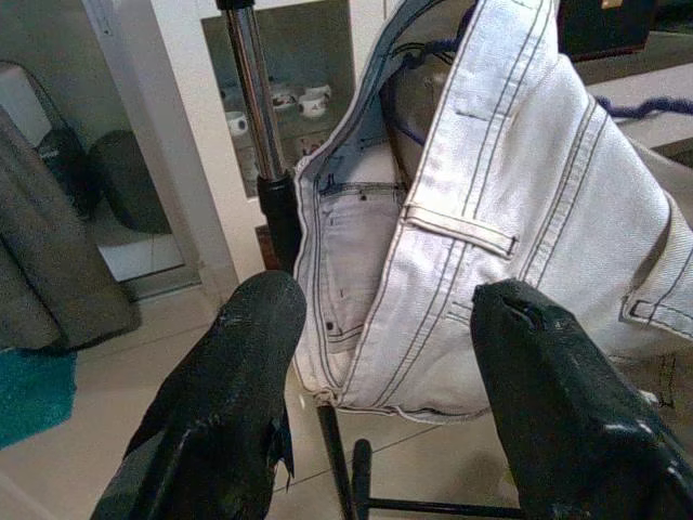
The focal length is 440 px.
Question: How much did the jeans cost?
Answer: I can't tell the price of the jeans from a photo.

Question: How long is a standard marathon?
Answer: About 42.2 kilometres

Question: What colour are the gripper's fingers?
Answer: Black

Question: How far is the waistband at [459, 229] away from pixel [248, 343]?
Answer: 17.6 cm

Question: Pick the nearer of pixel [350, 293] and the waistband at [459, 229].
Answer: the waistband at [459, 229]

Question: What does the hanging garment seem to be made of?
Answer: It seems to be made of denim.

